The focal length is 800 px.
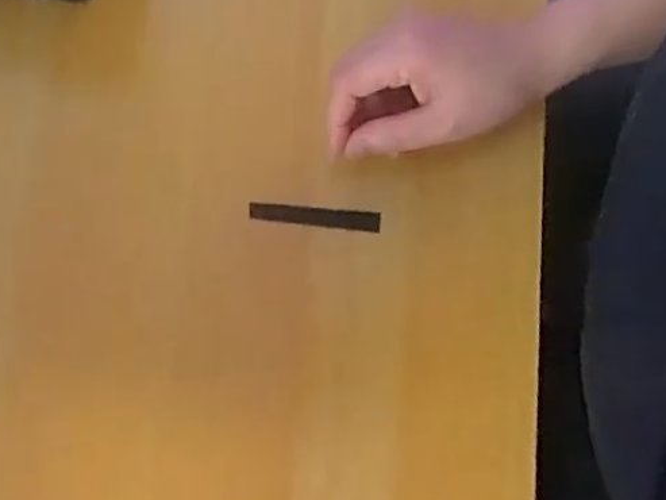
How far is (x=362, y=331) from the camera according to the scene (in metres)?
0.436

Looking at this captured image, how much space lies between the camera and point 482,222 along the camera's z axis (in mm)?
439

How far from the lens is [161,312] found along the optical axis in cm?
43.9

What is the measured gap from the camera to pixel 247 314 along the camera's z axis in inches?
17.36

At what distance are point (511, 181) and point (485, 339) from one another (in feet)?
0.287

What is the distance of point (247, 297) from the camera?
1.451 feet

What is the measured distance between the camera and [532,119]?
440mm

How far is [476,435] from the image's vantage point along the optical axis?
416 mm

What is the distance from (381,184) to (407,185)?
1.4 cm

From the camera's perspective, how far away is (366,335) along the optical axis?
43.6 cm

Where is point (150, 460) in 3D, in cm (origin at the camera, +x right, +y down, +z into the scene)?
(-9.6, 11.0, 42.1)

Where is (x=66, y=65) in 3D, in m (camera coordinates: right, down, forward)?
(-0.163, -0.113, 0.480)

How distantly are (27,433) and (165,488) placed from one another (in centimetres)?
7.9

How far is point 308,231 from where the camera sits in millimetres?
444

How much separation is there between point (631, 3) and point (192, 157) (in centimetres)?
26.1

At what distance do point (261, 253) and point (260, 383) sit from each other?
71mm

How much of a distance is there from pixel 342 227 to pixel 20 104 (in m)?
0.211

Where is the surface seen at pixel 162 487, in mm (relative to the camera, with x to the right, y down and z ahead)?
(-88, 123, 417)
